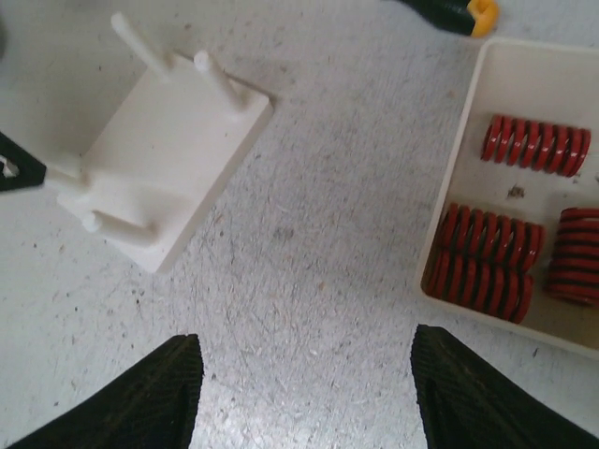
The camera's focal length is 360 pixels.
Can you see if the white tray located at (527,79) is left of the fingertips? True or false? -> False.
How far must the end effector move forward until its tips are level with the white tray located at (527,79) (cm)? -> 15.0 cm.
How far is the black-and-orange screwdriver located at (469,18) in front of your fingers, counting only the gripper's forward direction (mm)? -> 214 mm.
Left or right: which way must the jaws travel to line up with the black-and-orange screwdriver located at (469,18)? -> Right.
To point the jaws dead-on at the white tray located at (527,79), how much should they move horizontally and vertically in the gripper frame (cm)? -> Right by 12.7 cm and up by 5.3 cm.
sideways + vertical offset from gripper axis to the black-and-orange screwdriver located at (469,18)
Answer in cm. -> Right by 11.3 cm and up by 8.7 cm.
